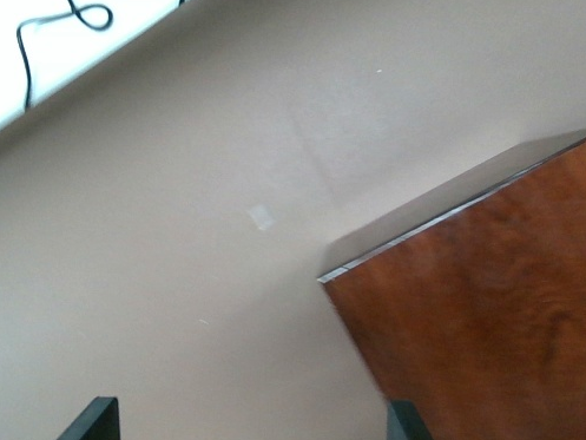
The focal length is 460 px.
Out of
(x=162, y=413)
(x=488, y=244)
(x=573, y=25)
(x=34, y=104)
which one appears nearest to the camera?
(x=488, y=244)

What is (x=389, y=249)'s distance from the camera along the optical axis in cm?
37.2

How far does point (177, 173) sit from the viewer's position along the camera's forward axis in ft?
1.967

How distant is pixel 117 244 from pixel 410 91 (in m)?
0.429

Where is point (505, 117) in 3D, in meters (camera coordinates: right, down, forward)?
(0.251, -0.121, 0.552)

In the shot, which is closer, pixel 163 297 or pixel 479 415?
pixel 479 415

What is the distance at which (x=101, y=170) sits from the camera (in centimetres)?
61.0

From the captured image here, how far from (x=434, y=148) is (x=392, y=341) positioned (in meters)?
0.279

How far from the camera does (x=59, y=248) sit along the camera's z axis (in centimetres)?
62.6

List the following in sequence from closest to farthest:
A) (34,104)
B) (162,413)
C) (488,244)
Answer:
(488,244), (34,104), (162,413)

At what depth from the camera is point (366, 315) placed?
1.240 ft

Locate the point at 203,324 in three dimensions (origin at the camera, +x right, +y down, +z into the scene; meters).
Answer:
(-0.122, 0.143, 0.611)

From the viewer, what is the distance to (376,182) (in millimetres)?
573

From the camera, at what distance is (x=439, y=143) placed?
562mm

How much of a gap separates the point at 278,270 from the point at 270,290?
0.096 feet

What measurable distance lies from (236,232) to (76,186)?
0.231 metres

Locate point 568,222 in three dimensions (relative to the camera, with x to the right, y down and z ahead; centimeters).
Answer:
(21.3, 0.2, 35.7)

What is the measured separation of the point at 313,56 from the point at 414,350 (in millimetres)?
374

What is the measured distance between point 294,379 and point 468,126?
38.9 cm

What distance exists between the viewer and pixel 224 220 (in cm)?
59.7

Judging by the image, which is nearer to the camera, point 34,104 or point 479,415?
point 479,415

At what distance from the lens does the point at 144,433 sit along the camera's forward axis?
24.92 inches

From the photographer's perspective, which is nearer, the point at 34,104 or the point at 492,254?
the point at 492,254
